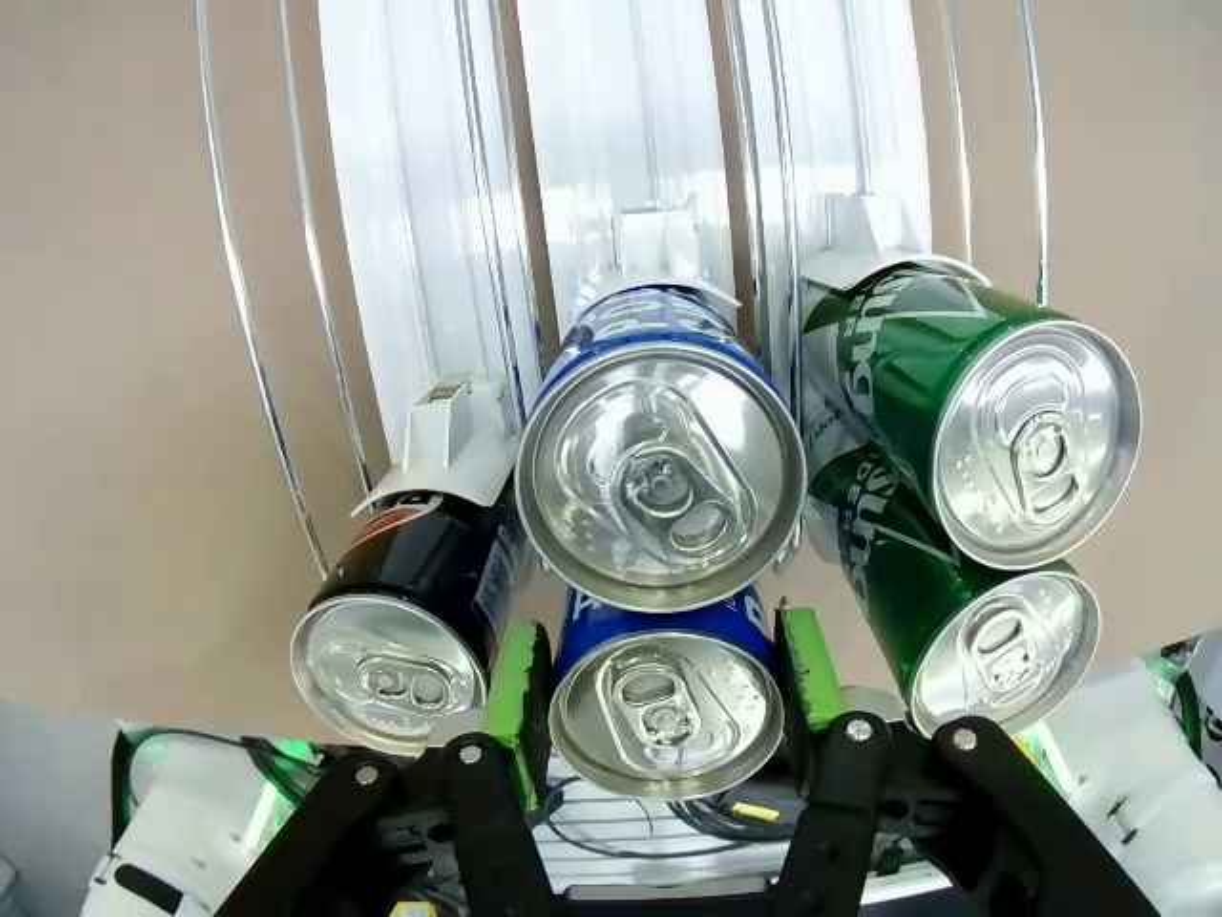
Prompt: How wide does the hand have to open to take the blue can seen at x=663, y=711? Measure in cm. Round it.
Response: 5 centimeters.

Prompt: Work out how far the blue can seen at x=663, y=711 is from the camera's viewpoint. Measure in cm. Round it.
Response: 14 centimeters.

